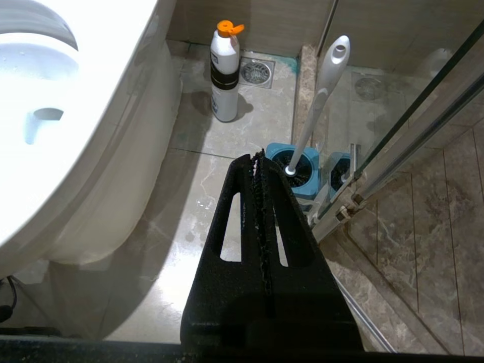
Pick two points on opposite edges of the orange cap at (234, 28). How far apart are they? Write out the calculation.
Physical size ≈ 5.6 cm
Opposite edges: (217, 28), (244, 28)
Size in pixels = 244 − 217 = 27 px
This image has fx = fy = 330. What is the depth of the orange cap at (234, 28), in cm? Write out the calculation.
Depth = focal length × physical size / size in pixels = 330 × 5.6 / 27 = 68.4 cm
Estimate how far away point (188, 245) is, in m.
0.728
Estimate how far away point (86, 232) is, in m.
0.587
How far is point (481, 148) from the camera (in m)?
0.797
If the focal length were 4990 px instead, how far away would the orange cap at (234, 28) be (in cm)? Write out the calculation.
Depth = focal length × physical size / size in pixels = 4990 × 5.6 / 27 = 1035.0 cm
